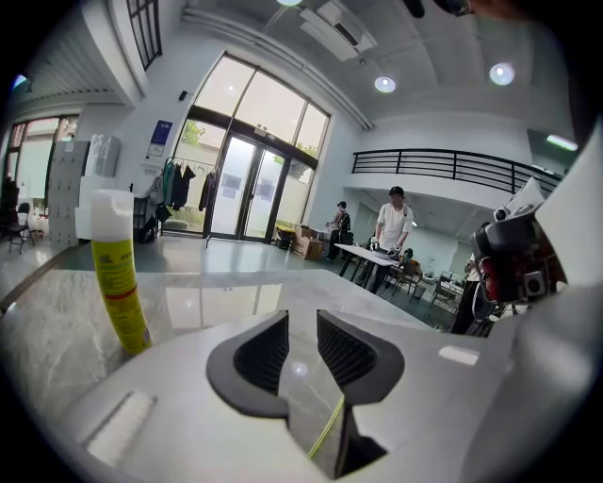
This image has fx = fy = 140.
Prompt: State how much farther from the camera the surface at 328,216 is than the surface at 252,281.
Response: 3.85 m

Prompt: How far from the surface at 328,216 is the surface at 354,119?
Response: 3.35 m

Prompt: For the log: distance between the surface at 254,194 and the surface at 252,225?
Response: 0.74 m

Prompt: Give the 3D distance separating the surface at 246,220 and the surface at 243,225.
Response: 0.15 m

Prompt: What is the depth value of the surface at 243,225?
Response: 3.20 m

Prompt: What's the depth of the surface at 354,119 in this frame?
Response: 3.57 m

